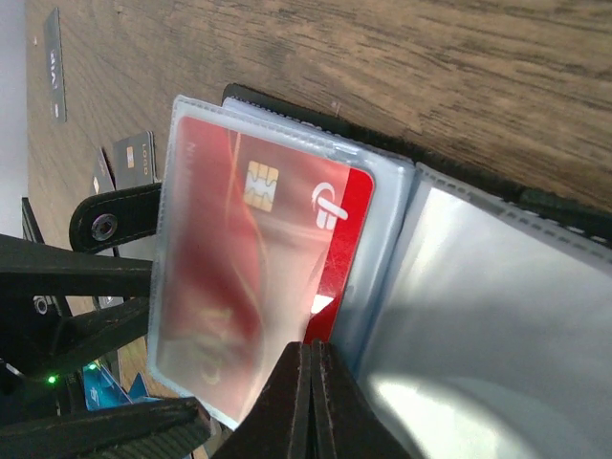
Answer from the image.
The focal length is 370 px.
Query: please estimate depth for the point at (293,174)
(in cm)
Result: 8.6 centimetres
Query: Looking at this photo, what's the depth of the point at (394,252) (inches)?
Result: 3.1 inches
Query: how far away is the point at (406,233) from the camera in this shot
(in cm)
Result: 7.5 centimetres
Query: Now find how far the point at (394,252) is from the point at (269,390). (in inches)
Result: 1.4 inches
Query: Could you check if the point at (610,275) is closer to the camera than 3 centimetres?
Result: No
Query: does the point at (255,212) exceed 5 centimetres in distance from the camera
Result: Yes
